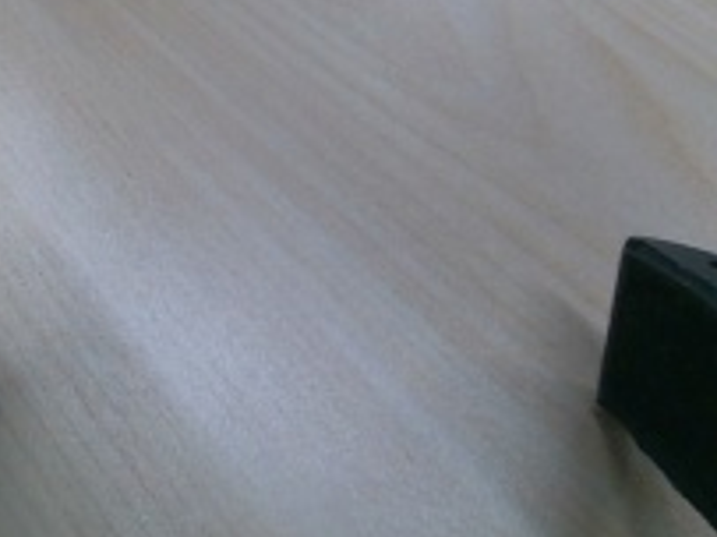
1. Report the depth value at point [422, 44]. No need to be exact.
Somewhere near 0.13 meters.
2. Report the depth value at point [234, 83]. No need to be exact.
Somewhere near 0.12 meters.
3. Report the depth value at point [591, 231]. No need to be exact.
Somewhere near 0.12 meters.
